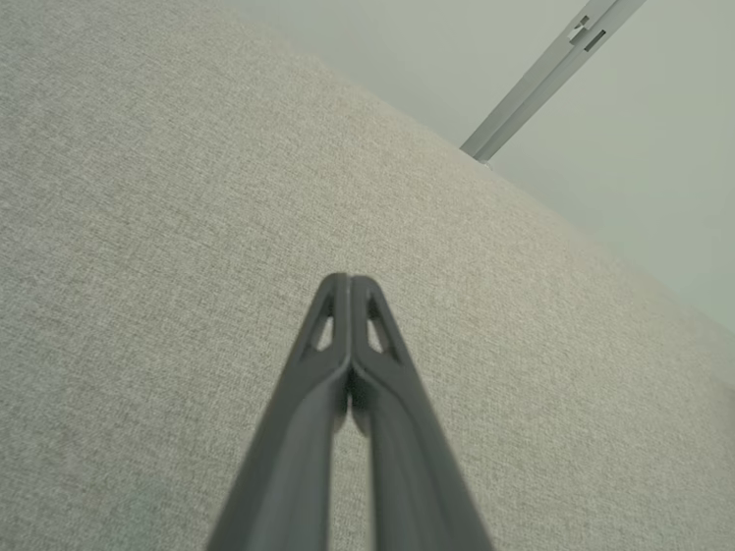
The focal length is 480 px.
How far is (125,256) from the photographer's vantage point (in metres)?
0.19

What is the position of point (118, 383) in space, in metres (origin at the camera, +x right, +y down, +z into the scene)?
(-0.087, 0.038, 0.161)

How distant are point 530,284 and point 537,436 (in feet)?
0.40

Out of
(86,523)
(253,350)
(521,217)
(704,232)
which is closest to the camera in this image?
(86,523)

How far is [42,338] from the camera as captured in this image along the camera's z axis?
0.506ft

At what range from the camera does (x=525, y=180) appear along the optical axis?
2.704ft

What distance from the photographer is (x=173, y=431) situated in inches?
6.41

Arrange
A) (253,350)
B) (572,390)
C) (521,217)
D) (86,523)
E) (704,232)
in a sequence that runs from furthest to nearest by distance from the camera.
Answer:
(704,232) → (521,217) → (572,390) → (253,350) → (86,523)

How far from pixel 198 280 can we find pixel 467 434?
0.474 feet

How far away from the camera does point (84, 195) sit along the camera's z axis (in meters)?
0.19

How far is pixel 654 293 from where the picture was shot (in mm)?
509

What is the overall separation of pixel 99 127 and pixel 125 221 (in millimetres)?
57

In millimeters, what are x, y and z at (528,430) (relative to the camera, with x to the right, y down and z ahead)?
(84, 81, 257)

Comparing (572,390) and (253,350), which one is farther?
(572,390)

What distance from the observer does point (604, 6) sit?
0.64m

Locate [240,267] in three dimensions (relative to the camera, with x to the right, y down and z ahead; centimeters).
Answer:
(-5.8, -0.4, 21.3)

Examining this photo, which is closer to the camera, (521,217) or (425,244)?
(425,244)

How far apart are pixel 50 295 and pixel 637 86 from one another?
801 millimetres

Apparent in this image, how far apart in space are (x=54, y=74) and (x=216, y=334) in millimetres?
157

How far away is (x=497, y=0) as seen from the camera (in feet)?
2.06

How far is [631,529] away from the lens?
26.1 cm

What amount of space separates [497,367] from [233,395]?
153 millimetres

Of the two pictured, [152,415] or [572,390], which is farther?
[572,390]
